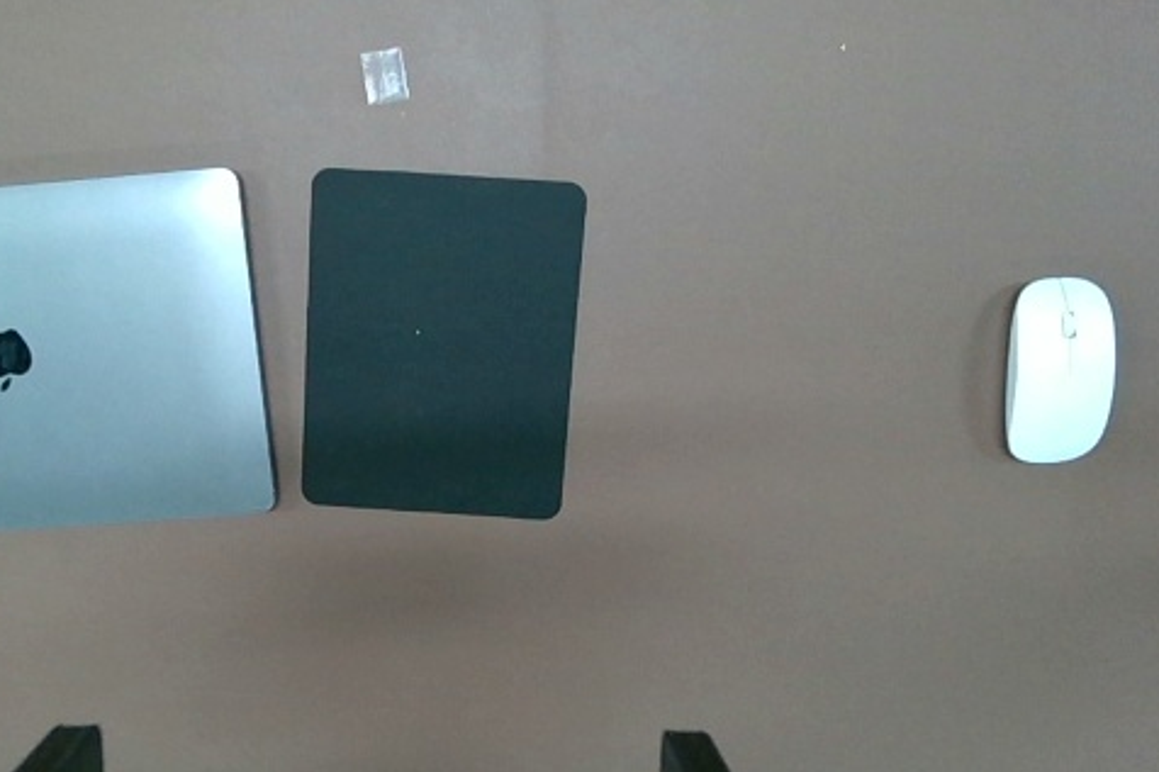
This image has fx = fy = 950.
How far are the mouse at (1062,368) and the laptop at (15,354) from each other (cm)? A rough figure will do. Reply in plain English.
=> The direct distance between the mouse at (1062,368) and the laptop at (15,354) works out to 63 cm.
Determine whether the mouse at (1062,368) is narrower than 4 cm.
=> No
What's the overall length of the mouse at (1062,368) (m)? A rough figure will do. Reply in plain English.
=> Judging from the image, the mouse at (1062,368) is about 0.11 m long.
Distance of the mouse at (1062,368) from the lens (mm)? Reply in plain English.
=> The mouse at (1062,368) appears at a camera distance of 551 mm.
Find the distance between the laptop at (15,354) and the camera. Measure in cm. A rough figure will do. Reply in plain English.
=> The laptop at (15,354) lies at roughly 58 cm from the camera.
